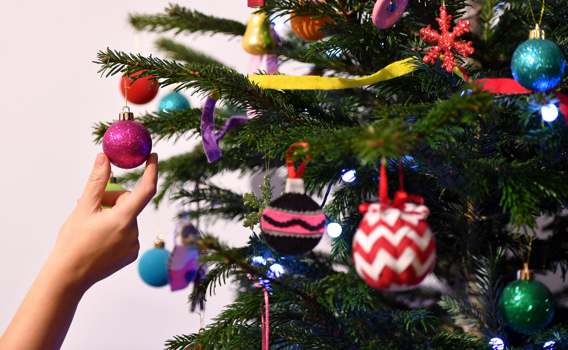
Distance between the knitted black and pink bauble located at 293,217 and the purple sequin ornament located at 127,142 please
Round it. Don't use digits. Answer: Twenty-four centimetres
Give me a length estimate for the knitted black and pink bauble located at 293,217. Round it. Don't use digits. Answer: Twelve centimetres
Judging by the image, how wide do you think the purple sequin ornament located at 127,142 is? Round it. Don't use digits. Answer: Six centimetres
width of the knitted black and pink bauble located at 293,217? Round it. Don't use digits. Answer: Seven centimetres
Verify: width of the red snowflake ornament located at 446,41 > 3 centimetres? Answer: Yes
